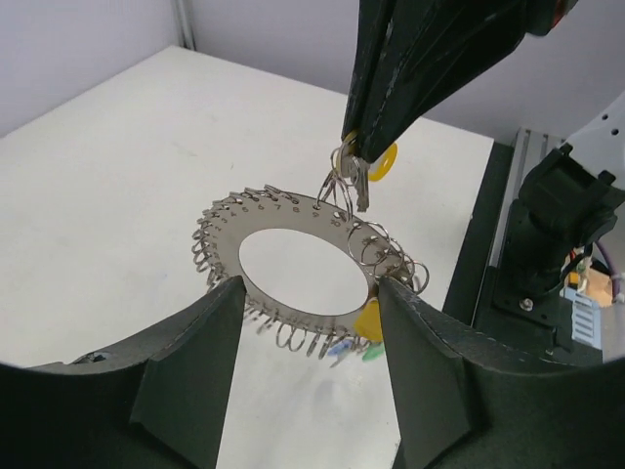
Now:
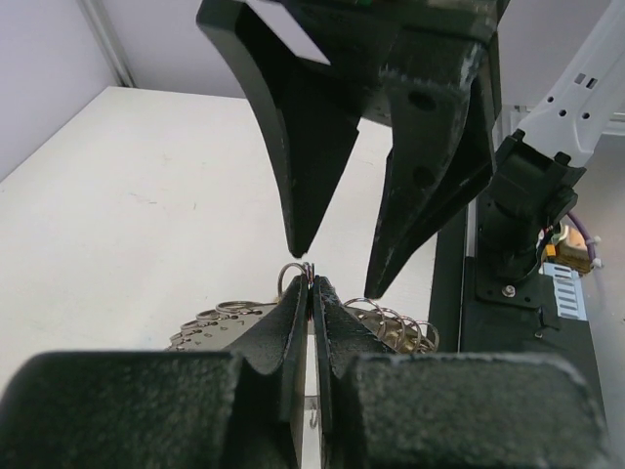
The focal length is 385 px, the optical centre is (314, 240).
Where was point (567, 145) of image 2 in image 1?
[614, 164]
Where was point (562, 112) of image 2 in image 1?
[615, 131]
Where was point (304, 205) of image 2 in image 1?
moved
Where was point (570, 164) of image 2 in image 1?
[614, 185]
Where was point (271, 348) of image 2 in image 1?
on the gripper
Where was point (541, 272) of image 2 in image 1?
[562, 294]
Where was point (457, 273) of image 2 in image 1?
[477, 279]
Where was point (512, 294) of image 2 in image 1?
[529, 308]
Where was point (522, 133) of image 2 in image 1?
[570, 147]
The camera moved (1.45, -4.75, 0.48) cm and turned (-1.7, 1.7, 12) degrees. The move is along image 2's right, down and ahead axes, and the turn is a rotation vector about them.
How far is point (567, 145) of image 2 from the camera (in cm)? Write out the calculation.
In image 1: (614, 164)
Lens distortion: small
Corrected for the turn = (614, 164) rotated by (1.7, -1.7, -12) degrees = (576, 95)
Shift in y = 95 − 145 = -50 px
Pixels from centre = 95 − 240 = -145 px
Depth = (focal length × move down − pixels from centre × move ahead) / shift = (385 × (-4.75) − (-145) × 0.48) / (-50) = (-1828.75 − (-69.6)) / (-50) = -1759.15 / (-50) = 35.2 cm
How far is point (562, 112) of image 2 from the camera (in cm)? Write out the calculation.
In image 1: (615, 131)
Lens distortion: small
Corrected for the turn = (615, 131) rotated by (1.7, -1.7, -12) degrees = (570, 62)
Shift in y = 62 − 112 = -50 px
Pixels from centre = 62 − 240 = -178 px
Depth = (focal length × move down − pixels from centre × move ahead) / shift = (385 × (-4.75) − (-178) × 0.48) / (-50) = (-1828.75 − (-85.44)) / (-50) = -1743.31 / (-50) = 34.9 cm
